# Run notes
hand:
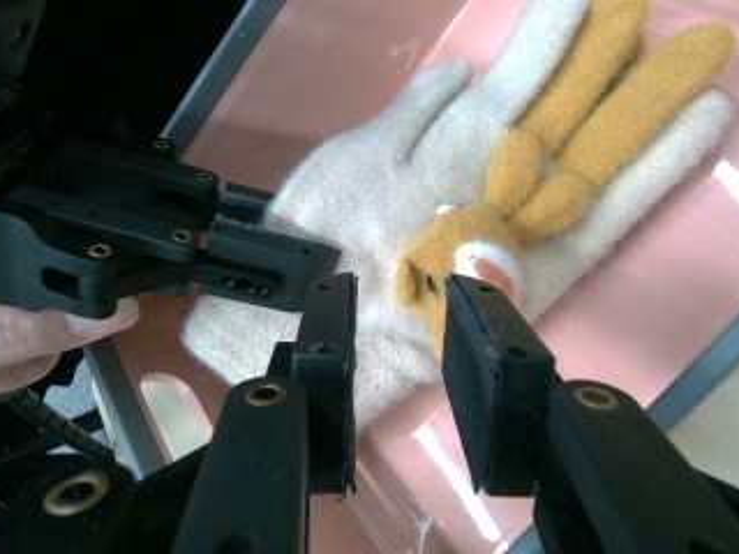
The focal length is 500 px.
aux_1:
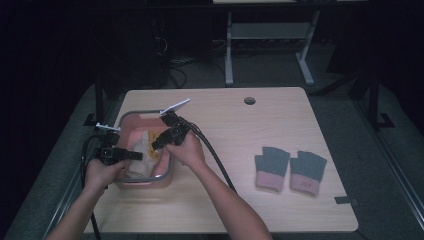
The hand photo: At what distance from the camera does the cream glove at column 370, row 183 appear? about 0.170 metres
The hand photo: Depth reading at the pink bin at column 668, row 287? about 0.171 metres
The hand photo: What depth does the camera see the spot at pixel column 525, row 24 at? about 0.190 metres
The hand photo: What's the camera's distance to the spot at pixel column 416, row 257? about 0.154 metres
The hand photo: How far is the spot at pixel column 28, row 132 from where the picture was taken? about 0.149 metres
